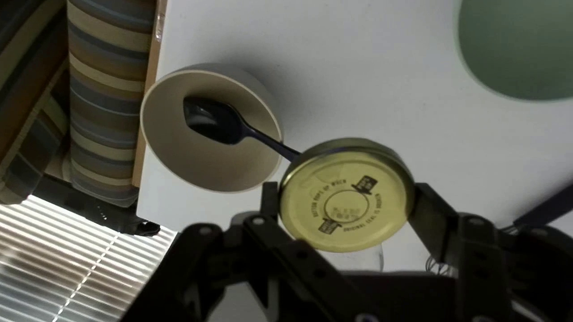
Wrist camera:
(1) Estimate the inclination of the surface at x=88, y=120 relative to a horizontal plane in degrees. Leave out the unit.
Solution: 8
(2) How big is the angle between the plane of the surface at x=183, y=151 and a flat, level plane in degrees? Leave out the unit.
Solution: 66
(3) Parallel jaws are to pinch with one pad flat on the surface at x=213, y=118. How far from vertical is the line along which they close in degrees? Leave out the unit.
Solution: 21
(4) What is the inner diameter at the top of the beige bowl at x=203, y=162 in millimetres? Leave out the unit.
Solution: 137
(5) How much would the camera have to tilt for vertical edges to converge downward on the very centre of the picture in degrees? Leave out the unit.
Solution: 38
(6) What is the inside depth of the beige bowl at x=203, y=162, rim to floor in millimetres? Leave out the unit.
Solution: 59
